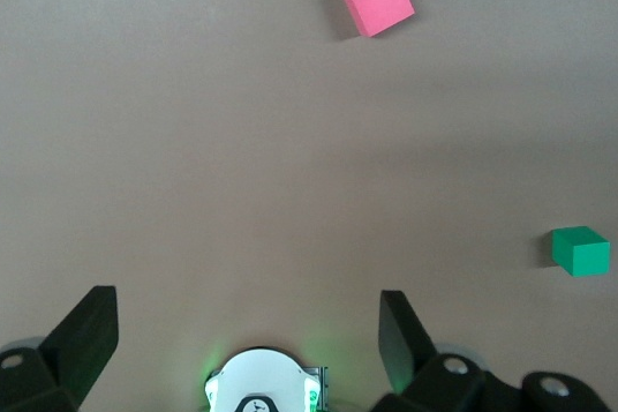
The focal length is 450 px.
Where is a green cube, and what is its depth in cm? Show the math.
Pixel: (581, 251)
Edges: (581, 226), (581, 275)
Size in pixels = 275 - 226 = 49 px
True size ~ 6.9 cm
Distance = focal length * true size / size in pixels = 450 * 6.9 / 49 = 63.4 cm
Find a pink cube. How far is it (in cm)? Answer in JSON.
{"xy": [379, 5], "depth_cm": 52.1}
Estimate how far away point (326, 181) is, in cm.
64.3
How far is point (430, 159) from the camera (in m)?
0.63
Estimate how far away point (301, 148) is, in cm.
63.1
